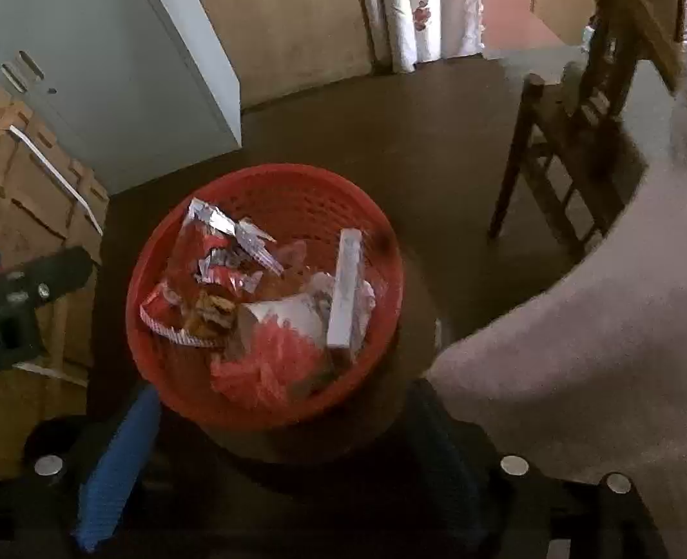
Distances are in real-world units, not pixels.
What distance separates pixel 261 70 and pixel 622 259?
1439mm

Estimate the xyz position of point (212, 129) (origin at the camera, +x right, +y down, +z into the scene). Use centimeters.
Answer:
(-37.0, -44.1, 105.6)

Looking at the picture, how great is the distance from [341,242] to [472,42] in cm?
151.2

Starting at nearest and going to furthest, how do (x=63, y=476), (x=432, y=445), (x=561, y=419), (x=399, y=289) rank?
1. (x=63, y=476)
2. (x=432, y=445)
3. (x=561, y=419)
4. (x=399, y=289)

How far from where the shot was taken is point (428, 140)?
1123mm

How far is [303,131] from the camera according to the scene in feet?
3.954

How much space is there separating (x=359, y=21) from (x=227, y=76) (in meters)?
0.514

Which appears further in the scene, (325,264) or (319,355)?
(325,264)

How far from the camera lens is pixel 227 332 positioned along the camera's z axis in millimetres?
311

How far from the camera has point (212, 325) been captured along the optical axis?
30.7cm

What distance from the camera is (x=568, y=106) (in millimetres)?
458

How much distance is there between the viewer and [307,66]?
1.317m

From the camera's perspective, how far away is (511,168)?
680 millimetres

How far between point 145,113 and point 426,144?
0.814 meters

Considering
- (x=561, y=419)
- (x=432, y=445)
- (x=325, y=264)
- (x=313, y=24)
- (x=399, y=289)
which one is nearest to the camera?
(x=432, y=445)

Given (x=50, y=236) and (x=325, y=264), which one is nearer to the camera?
(x=325, y=264)

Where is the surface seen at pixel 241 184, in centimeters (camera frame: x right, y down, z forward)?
(-8.3, -7.9, 31.5)

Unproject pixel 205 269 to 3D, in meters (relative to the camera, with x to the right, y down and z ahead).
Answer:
(-0.105, -0.008, 0.291)

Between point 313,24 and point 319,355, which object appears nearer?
point 319,355

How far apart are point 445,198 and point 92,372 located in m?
1.029

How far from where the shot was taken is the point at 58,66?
0.700 meters

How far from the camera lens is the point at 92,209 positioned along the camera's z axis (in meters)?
1.024

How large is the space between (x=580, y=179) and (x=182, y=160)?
3.559 ft
